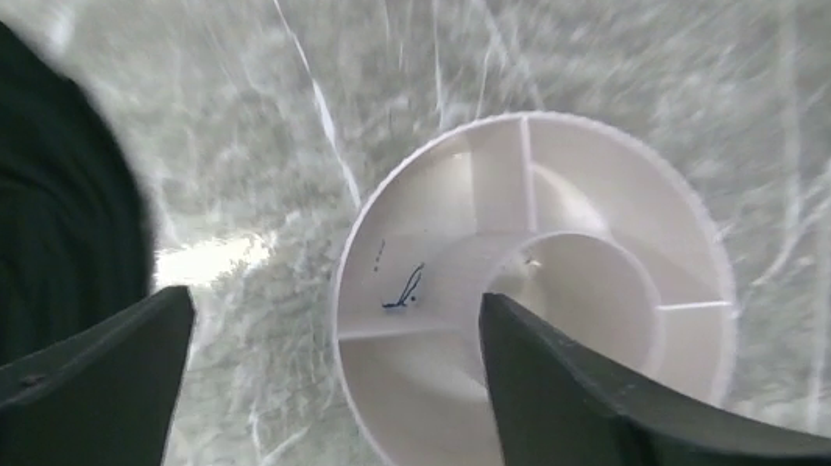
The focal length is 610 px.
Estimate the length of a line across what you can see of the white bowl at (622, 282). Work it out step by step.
Physical size ≈ 15.4 cm
Edges: (351, 405), (698, 199)
Size in pixels = √((698 - 351)² + (405 - 199)²) = 404 px
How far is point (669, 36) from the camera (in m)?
0.328
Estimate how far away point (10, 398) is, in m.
0.079
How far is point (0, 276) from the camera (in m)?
0.270
